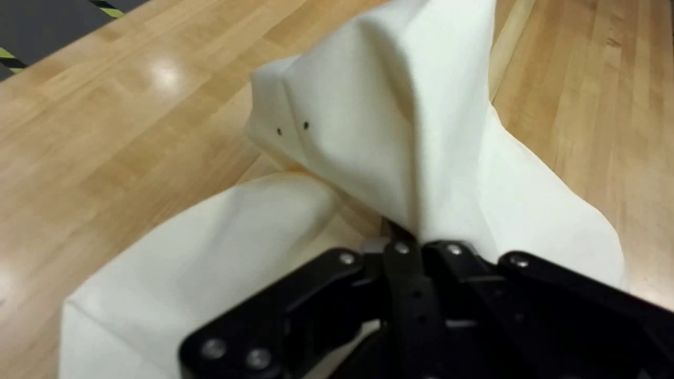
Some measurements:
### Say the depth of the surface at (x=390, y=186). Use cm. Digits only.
14.7

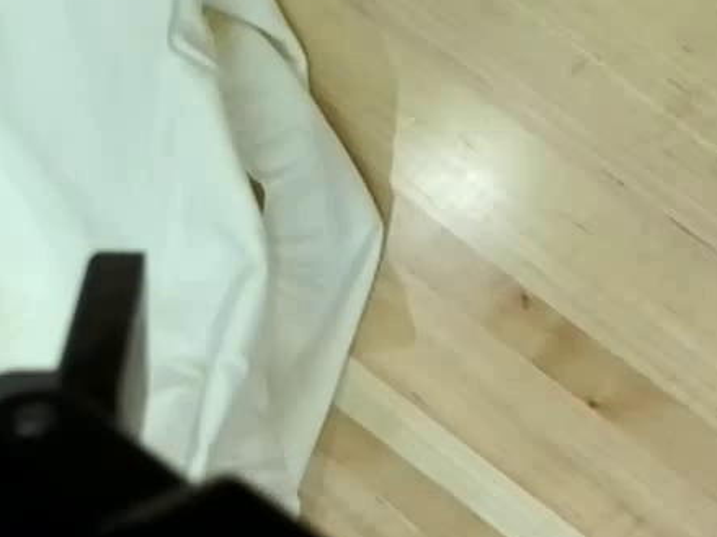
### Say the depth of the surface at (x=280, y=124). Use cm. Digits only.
41.9

